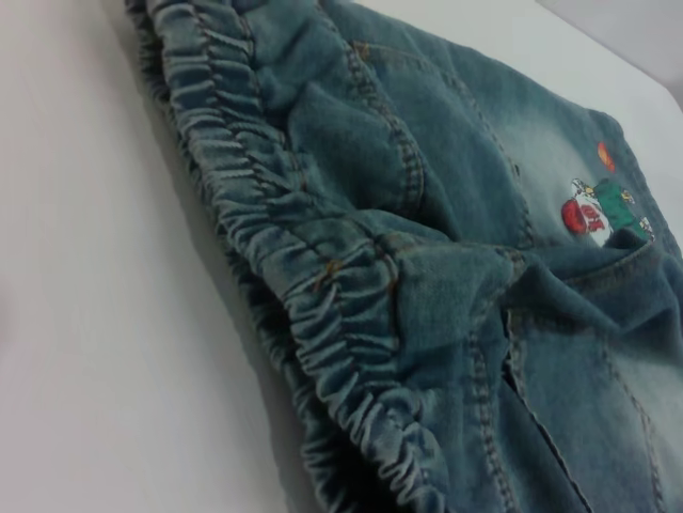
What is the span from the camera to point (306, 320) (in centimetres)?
22.0

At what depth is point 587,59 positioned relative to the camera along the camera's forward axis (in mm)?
670

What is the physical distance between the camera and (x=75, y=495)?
179 mm

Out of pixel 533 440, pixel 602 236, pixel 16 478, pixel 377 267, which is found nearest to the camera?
pixel 16 478

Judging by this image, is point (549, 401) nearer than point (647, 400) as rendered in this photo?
Yes

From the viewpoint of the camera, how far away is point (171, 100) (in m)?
0.238

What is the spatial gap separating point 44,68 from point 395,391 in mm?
166

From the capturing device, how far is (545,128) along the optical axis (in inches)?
19.63

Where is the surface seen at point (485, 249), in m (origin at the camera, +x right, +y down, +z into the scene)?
(0.062, -0.004, 0.269)

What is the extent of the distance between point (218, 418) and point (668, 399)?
33.1cm

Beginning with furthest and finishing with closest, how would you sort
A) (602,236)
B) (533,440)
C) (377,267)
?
(602,236), (533,440), (377,267)

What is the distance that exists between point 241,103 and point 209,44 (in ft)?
0.081

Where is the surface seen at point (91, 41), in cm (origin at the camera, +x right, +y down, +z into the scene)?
(-9.1, -8.2, 24.5)

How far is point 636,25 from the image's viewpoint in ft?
2.329

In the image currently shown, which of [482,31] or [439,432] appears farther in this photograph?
[482,31]

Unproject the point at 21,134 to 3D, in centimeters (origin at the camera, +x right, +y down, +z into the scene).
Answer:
(-10.1, -4.1, 21.2)

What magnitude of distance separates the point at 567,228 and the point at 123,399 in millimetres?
346

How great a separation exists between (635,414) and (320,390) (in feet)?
0.811

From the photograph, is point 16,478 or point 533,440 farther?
point 533,440

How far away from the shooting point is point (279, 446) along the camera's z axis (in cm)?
22.8

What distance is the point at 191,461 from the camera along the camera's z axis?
20.5 centimetres

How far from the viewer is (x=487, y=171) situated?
0.397 metres

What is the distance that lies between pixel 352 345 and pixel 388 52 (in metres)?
0.202
